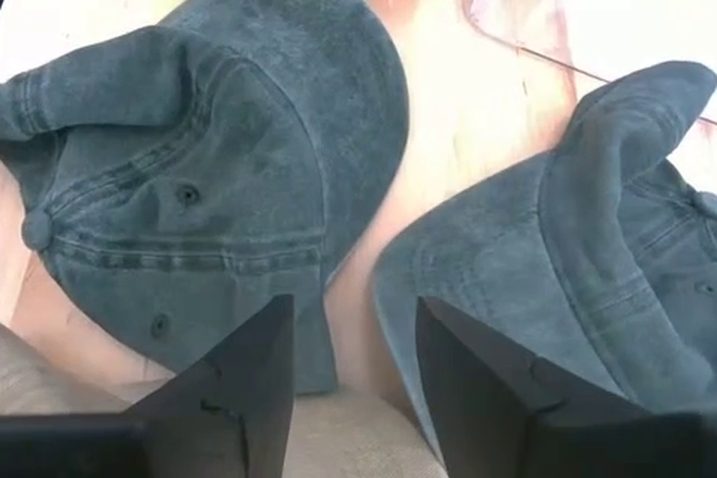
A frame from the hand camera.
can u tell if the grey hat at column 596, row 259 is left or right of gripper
right
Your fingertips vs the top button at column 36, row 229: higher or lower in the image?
lower
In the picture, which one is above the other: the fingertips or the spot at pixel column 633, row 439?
the fingertips
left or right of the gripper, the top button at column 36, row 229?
left
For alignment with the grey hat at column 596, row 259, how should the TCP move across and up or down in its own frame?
right: 4.0 in, down: 0.9 in
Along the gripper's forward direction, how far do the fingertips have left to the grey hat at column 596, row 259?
3.3 in
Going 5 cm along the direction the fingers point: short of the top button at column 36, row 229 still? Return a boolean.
true
